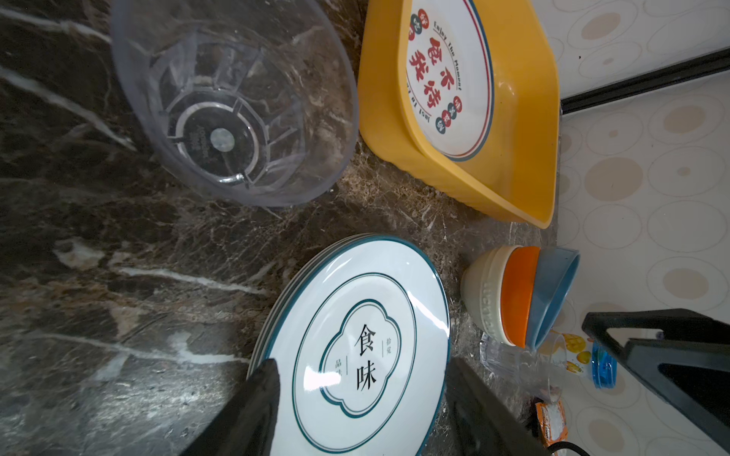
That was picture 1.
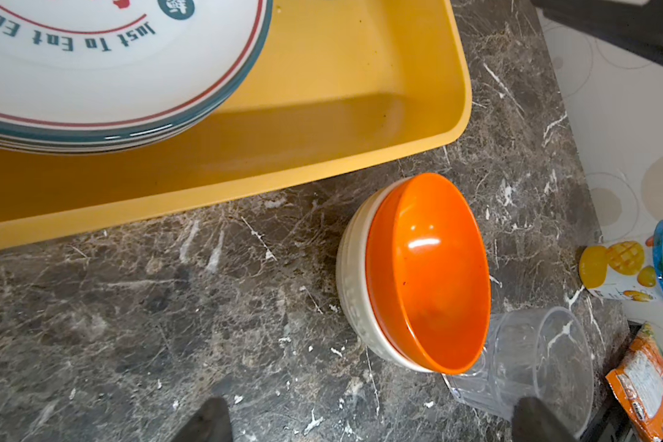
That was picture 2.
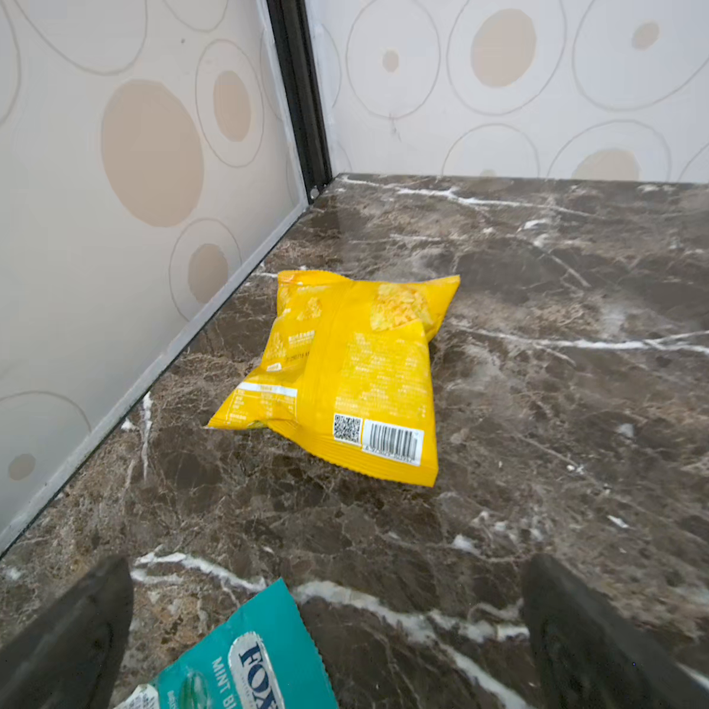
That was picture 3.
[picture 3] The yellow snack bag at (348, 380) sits 12.8 centimetres from the gripper's fingertips.
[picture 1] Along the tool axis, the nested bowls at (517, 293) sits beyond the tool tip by 14.9 centimetres.
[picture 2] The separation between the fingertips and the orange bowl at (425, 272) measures 21.0 centimetres.
